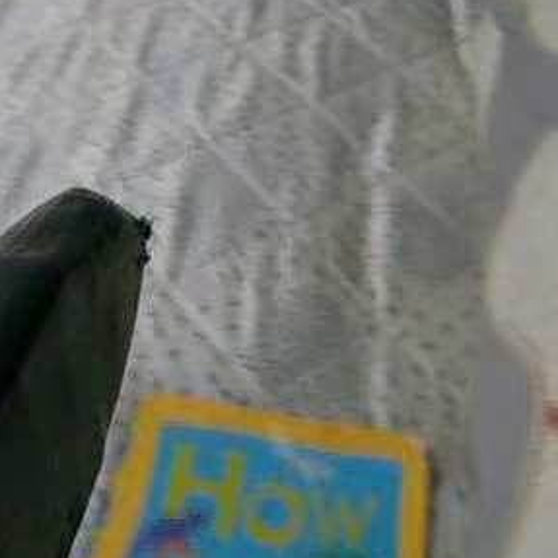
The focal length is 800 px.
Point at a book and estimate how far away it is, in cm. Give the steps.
Location: (259, 545)
Edges: (98, 533), (426, 533)
Apparent size = 426 − 98 = 328 px
Physical size ≈ 16.4 cm
Depth = focal length × physical size / apparent size = 800 × 16.4 / 328 = 40.0 cm
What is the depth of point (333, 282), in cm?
51.6
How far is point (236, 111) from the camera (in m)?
0.623
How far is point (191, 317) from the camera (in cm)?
48.6
